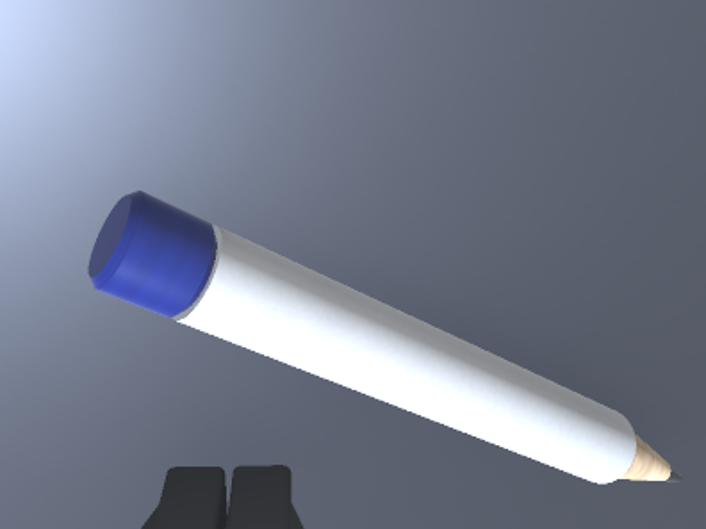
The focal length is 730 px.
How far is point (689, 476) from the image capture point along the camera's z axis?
144 mm

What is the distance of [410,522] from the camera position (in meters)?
0.135

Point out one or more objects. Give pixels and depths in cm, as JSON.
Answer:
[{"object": "marker", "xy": [355, 341], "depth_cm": 8.7}]

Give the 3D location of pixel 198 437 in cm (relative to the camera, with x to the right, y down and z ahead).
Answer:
(-2.3, 2.6, 10.9)

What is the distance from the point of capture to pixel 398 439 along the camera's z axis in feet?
0.390

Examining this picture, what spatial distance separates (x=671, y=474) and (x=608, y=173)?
61 millimetres

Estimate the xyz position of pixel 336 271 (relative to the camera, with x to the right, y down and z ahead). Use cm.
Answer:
(-0.2, 0.1, 9.4)

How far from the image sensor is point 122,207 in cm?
7.7

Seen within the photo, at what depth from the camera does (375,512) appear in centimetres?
13.1

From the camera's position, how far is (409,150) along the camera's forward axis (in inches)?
3.33

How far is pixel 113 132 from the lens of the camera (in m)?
0.075

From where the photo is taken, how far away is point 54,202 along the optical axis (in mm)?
79
